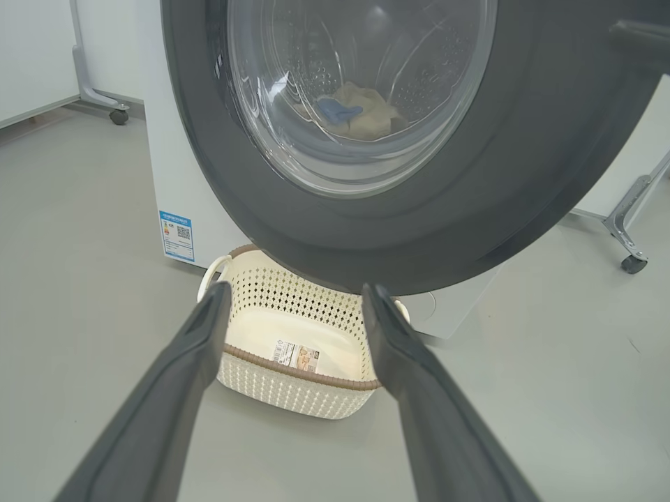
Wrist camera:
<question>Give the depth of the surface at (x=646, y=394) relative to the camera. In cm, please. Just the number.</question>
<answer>68.9</answer>
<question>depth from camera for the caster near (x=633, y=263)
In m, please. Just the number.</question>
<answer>1.030</answer>
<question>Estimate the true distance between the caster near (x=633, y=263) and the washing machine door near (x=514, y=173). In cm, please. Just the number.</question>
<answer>108.4</answer>
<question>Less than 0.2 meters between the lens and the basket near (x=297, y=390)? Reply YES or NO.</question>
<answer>NO</answer>
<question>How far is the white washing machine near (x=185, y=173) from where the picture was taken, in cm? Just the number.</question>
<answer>51.3</answer>
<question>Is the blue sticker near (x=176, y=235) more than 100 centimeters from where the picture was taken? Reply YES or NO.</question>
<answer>NO</answer>
